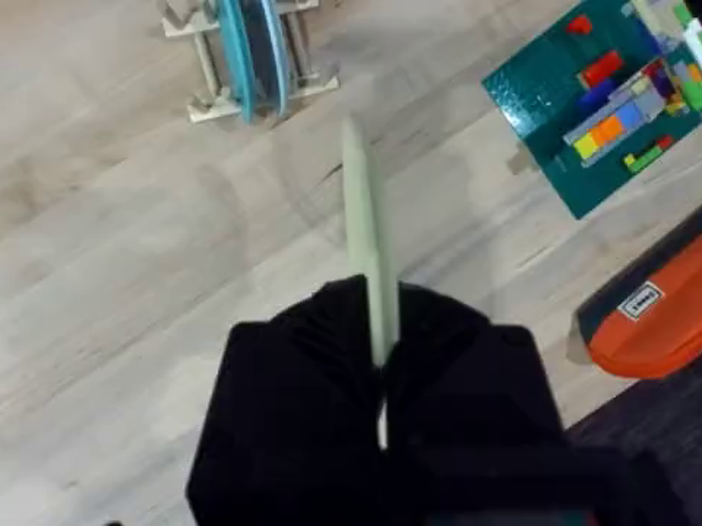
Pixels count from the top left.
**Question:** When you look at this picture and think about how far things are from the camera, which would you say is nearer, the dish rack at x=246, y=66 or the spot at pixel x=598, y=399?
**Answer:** Pretty sure it's the dish rack at x=246, y=66.

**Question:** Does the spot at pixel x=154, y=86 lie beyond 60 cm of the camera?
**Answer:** No.

